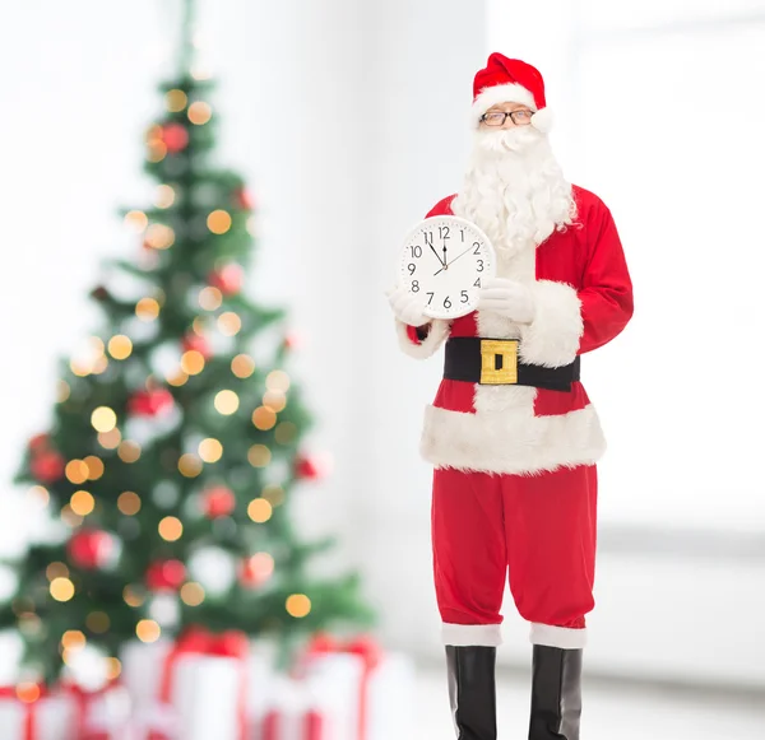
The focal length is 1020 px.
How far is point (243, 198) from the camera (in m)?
2.48
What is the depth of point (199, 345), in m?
2.43
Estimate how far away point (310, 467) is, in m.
2.52
